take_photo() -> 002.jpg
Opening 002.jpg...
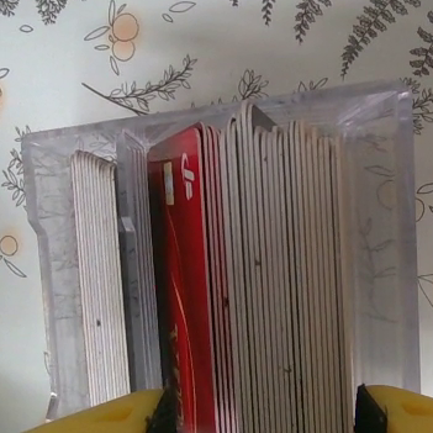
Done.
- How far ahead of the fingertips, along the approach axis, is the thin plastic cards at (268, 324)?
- The thin plastic cards at (268, 324) are 7 mm ahead.
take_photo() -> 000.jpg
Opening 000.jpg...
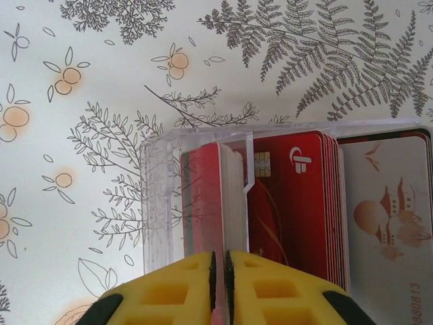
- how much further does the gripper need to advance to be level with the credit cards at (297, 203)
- Approx. 15 mm.
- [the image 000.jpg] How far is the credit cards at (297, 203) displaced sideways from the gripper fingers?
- Around 29 mm right.
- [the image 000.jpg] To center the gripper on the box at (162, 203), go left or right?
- Left!
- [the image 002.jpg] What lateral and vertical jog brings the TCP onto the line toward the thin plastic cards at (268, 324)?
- 0 mm right and 15 mm up to line up with the thin plastic cards at (268, 324).
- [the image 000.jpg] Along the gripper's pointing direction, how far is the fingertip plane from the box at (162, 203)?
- The box at (162, 203) is 57 mm ahead.
